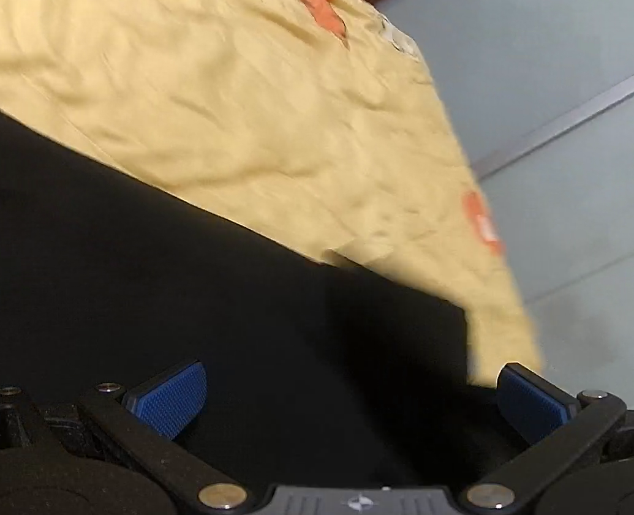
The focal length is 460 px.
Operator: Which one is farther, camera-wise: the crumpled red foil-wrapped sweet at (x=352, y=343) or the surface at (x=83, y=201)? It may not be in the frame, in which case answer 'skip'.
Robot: skip
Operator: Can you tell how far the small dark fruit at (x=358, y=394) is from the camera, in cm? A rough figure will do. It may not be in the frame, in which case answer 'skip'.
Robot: skip
